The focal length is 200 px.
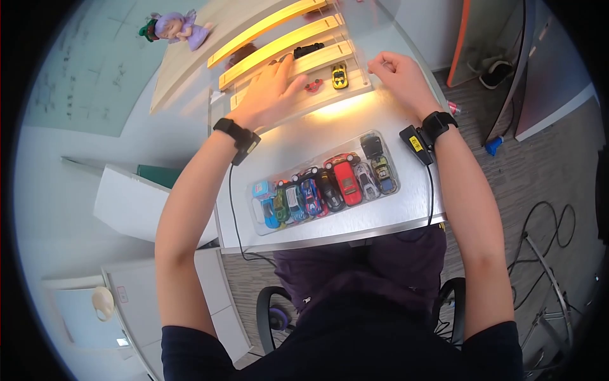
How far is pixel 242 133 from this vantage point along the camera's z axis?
0.930ft

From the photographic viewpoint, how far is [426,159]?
0.881 feet

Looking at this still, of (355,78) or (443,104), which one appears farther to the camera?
(355,78)

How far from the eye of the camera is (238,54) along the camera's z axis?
41.3 cm

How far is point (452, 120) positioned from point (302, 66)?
11.62 inches

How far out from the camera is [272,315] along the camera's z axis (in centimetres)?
114.0

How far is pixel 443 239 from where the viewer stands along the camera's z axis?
370 mm

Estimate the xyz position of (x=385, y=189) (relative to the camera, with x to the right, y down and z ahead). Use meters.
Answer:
(0.118, -0.008, 0.304)

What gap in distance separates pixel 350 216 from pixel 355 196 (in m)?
0.057

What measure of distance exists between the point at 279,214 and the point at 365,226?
156mm

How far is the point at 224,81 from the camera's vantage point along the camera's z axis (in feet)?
1.194

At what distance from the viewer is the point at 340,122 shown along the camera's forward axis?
0.363 metres

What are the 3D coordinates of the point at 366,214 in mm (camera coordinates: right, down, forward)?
(94, 36, 336)

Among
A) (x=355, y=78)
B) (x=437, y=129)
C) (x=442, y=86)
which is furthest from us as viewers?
(x=442, y=86)

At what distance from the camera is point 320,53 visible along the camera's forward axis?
31.3cm

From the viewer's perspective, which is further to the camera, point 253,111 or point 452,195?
point 253,111

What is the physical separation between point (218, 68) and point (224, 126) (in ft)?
0.954

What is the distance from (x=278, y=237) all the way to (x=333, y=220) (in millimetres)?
130

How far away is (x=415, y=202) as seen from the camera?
0.304m

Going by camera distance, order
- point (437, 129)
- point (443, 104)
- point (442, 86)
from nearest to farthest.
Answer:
1. point (437, 129)
2. point (443, 104)
3. point (442, 86)

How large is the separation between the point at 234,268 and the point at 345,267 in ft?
4.014

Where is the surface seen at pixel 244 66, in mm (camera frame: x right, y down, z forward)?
(-149, -278, 340)
